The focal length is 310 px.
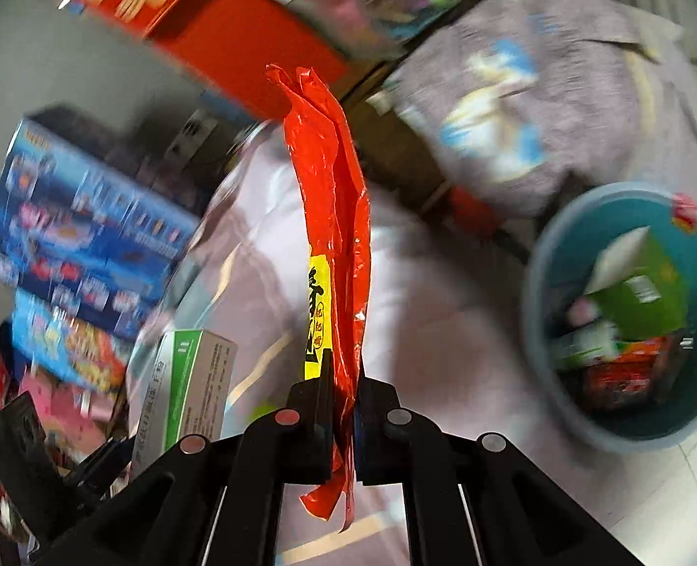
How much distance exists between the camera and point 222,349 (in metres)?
0.20

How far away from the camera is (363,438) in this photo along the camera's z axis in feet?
0.24

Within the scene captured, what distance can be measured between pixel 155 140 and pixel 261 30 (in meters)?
0.53

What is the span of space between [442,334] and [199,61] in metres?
0.59

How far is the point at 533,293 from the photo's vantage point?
22.3cm

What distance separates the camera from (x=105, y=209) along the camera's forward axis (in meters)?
0.43

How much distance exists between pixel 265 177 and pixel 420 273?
1.000 ft

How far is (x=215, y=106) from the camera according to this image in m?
0.73

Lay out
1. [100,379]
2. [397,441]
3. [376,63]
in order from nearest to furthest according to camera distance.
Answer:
[397,441] → [376,63] → [100,379]

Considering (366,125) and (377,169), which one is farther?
(377,169)

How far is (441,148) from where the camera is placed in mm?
347

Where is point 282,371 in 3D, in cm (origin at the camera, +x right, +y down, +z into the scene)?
(-6.7, 9.1, 29.9)

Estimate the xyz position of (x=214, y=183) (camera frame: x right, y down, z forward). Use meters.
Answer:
(-0.392, -0.295, 0.802)

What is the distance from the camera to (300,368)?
284mm

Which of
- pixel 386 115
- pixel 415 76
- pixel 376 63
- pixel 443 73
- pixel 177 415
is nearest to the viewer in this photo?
pixel 177 415

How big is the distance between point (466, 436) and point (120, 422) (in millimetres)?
1259

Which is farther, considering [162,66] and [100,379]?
[100,379]

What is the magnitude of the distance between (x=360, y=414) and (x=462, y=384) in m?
0.12

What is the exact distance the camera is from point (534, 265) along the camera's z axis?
0.23 m

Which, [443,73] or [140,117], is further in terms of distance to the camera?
[140,117]

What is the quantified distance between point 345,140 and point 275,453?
4.18 inches

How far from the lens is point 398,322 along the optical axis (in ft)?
0.71

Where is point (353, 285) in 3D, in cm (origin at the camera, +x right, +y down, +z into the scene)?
(0.2, 0.1, 10.6)
